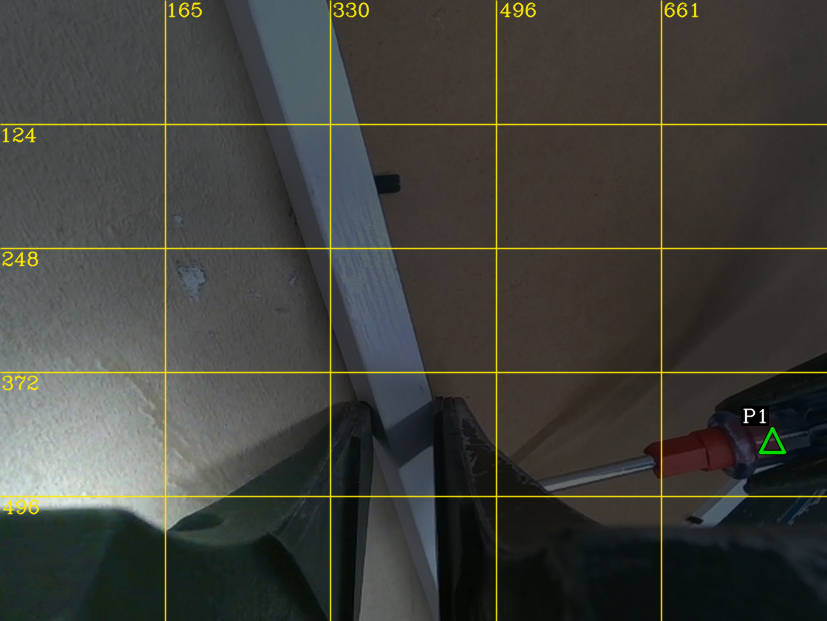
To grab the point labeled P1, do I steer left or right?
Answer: right
